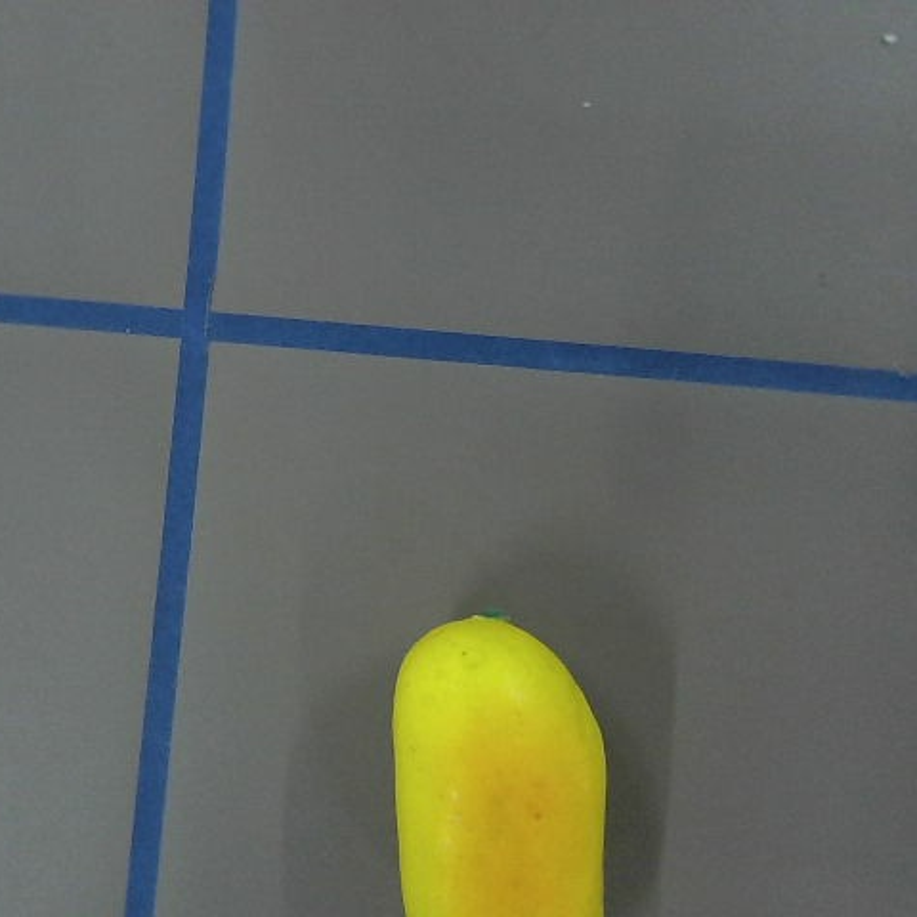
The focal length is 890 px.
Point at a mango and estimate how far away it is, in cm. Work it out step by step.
Pixel: (495, 730)
Opposite edges: (396, 766), (604, 766)
Apparent size = 604 − 396 = 208 px
Real size ≈ 5.8 cm
Distance from the camera = focal length × real size / apparent size = 890 × 5.8 / 208 = 24.8 cm
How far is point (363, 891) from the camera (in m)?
0.29
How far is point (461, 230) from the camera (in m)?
0.29
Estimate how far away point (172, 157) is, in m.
0.29
